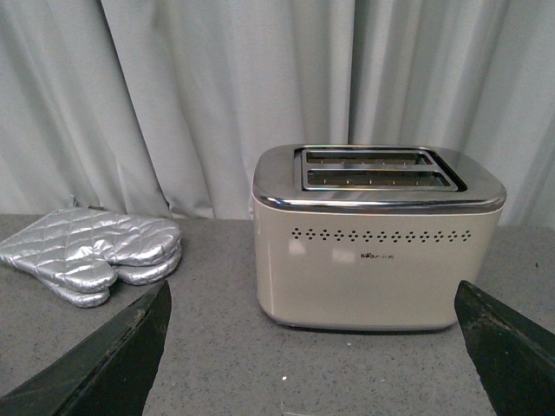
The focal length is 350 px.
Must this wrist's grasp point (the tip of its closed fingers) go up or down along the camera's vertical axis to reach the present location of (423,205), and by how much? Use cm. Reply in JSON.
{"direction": "up", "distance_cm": 2.8}

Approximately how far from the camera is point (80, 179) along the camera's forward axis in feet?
2.013

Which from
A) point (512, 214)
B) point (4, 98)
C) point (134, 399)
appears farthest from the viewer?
point (512, 214)

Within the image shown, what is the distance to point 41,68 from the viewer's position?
50.3cm

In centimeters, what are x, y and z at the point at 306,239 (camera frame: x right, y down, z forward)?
(2.7, 2.6, 33.1)

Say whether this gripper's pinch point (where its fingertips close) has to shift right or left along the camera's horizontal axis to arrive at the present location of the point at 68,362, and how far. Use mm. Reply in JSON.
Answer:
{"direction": "left", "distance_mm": 49}

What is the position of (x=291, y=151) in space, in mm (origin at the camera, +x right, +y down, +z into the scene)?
(17, -73, 413)

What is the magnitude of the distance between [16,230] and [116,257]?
0.872 ft

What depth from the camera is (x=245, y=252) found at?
538 mm

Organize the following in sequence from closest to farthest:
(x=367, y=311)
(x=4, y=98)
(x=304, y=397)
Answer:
(x=304, y=397), (x=367, y=311), (x=4, y=98)

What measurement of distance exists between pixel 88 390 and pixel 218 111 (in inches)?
21.25

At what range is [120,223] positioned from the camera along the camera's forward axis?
541 mm

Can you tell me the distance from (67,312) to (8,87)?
349 mm

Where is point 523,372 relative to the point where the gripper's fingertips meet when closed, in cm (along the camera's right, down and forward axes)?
(4.6, 1.3, -2.5)

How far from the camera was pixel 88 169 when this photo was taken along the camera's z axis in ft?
1.945

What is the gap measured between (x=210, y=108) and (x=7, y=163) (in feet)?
1.184

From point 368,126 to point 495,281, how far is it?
0.291m

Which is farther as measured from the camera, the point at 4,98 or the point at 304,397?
the point at 4,98

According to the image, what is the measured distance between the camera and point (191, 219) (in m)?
0.618

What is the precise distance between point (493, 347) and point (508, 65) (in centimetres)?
57.2

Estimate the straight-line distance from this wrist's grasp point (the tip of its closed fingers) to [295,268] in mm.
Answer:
254

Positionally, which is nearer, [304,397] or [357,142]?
[304,397]

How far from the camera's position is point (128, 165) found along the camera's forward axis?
568mm

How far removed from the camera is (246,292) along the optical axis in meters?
0.462

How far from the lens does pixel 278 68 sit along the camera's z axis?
1.581 ft

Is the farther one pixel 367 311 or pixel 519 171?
pixel 519 171

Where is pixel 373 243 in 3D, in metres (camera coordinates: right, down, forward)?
(0.090, 0.029, 0.326)
